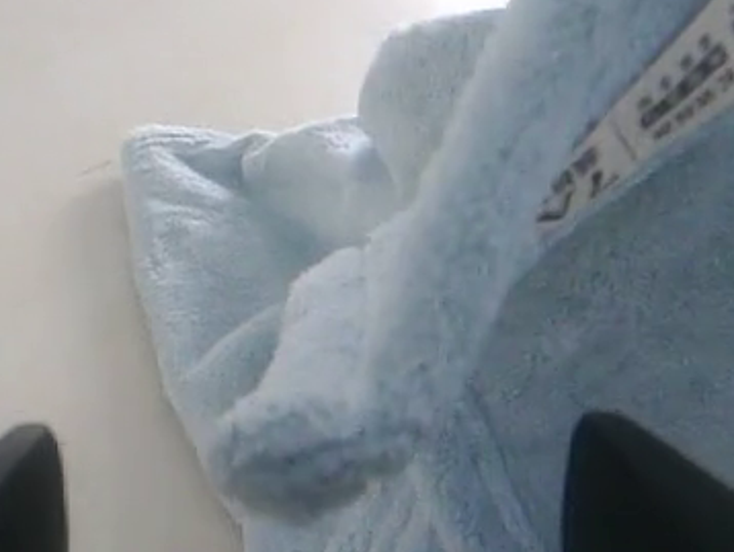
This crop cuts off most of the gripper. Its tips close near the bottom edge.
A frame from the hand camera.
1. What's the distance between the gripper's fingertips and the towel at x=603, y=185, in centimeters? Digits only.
9.3
